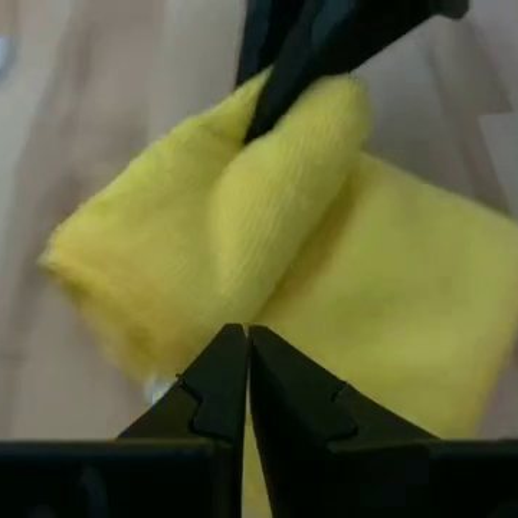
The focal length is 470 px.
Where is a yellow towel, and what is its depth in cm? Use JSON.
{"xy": [279, 232], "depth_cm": 13.3}
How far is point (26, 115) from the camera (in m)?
0.223
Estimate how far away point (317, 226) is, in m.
0.147
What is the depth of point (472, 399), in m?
0.118
